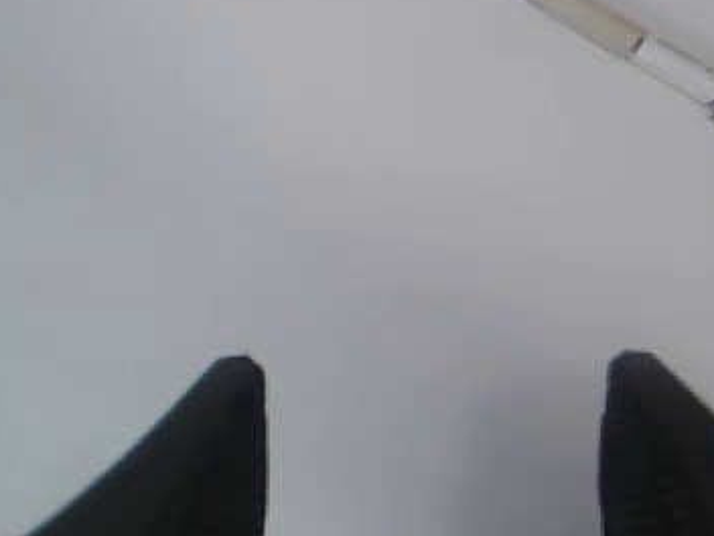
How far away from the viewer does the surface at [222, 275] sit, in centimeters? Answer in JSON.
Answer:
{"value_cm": 34.5}
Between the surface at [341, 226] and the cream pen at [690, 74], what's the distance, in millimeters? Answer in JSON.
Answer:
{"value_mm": 128}
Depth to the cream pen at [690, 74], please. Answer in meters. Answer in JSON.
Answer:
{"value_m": 0.321}
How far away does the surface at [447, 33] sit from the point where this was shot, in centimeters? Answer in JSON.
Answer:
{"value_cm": 33.2}
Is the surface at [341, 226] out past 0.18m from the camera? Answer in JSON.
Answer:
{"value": true}
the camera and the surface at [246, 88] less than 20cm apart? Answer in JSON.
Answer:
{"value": false}
